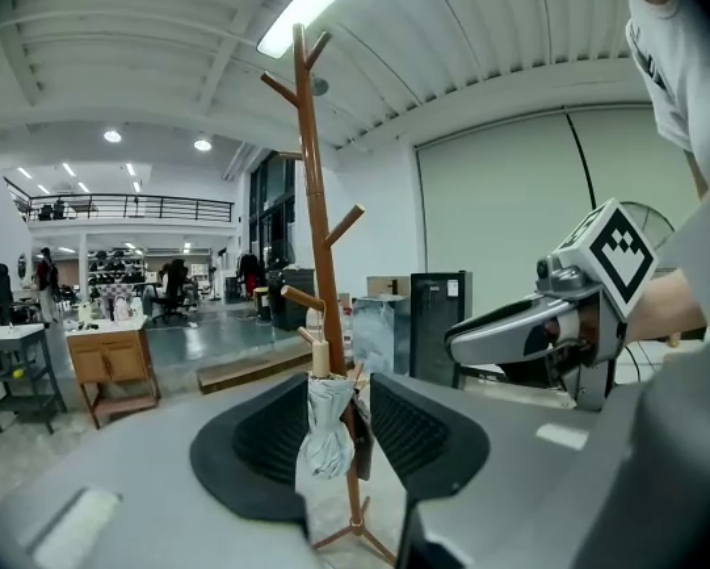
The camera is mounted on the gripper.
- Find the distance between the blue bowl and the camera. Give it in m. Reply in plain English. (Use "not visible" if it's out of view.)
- not visible
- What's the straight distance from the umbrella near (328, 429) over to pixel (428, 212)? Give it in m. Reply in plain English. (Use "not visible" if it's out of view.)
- The straight-line distance between the umbrella near (328, 429) and pixel (428, 212) is 2.25 metres.
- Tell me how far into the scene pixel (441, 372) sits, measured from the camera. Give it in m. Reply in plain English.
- From where the picture was taken, pixel (441, 372) is about 1.28 metres away.
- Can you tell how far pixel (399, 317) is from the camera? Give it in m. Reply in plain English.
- The z-distance from the camera to pixel (399, 317) is 1.77 metres.
